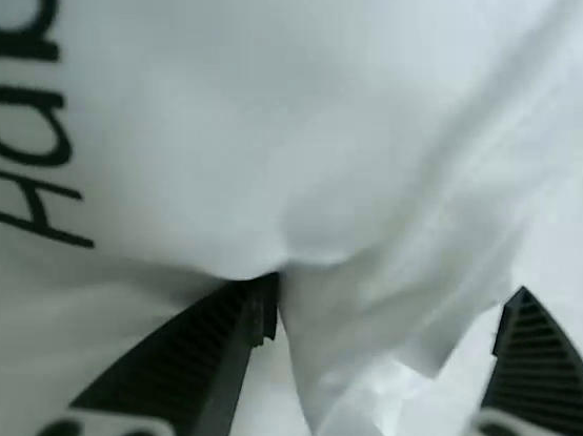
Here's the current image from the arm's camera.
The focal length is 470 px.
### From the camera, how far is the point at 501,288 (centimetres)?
I'd estimate 13.0 cm.

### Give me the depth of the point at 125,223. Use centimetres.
The camera is 11.5 cm from the point at 125,223.

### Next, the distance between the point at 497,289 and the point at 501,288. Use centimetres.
Straight line: 0.1 cm.

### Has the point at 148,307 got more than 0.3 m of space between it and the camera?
No

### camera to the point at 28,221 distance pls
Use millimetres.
Around 110 mm.

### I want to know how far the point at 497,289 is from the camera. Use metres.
Depth: 0.130 m.

